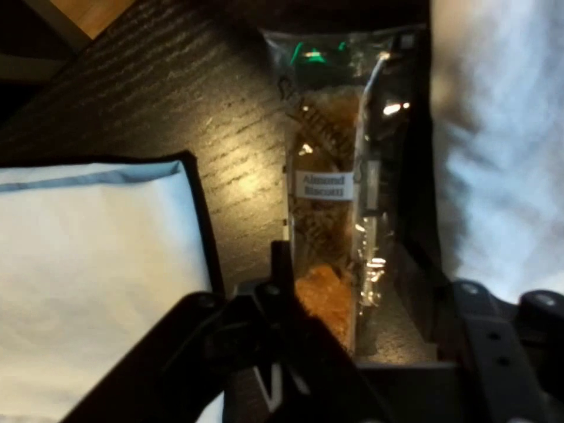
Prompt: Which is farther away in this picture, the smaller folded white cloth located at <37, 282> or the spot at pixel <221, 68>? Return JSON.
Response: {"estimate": "smaller folded white cloth located at <37, 282>"}

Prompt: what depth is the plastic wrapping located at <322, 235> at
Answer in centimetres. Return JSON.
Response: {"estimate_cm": 16.1}

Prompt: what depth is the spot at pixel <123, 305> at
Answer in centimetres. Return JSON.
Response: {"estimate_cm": 20.1}

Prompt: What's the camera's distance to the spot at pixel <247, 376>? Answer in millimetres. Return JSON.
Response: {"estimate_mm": 230}

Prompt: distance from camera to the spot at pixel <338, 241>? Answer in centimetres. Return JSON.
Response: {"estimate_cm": 16.1}

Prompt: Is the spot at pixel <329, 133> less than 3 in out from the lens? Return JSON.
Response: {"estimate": false}

